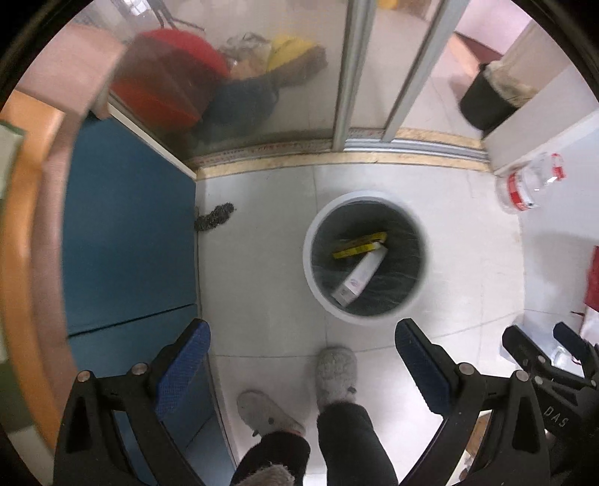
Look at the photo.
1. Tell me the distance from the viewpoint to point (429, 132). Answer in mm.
Its depth is about 677 millimeters.
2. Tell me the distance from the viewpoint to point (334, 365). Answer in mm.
Its depth is about 603 millimeters.
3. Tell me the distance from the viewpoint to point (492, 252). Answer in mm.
Its depth is about 638 millimeters.
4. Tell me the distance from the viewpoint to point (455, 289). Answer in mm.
Its depth is about 641 millimeters.
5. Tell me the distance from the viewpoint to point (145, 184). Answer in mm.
Its depth is about 357 millimeters.
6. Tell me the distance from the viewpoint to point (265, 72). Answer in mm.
Its depth is about 355 millimeters.
